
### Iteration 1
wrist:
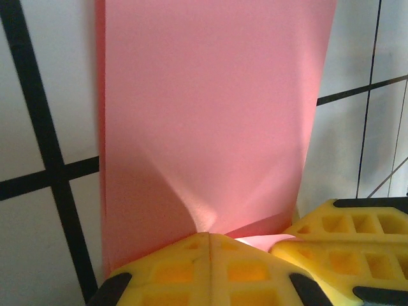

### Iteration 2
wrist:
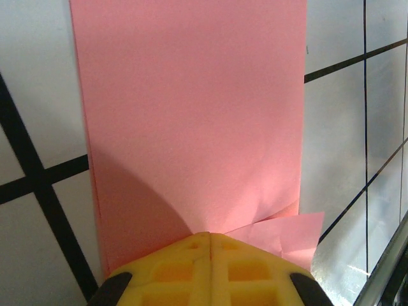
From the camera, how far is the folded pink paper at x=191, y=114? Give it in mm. 84 millimetres
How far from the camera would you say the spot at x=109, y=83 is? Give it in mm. 66 millimetres
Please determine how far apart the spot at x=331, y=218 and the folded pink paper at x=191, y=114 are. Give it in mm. 133 millimetres
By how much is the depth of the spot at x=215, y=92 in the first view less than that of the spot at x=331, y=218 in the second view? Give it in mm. 82 millimetres
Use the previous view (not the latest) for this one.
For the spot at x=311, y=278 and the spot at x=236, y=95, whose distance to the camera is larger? The spot at x=236, y=95
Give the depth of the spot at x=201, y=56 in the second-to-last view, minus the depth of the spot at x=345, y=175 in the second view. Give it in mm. -95 millimetres
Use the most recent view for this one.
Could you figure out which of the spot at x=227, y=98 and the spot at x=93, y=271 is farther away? The spot at x=227, y=98
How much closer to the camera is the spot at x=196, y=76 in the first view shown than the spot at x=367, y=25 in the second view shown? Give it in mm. 88 millimetres
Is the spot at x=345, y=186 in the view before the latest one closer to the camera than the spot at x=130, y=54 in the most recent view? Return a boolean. False
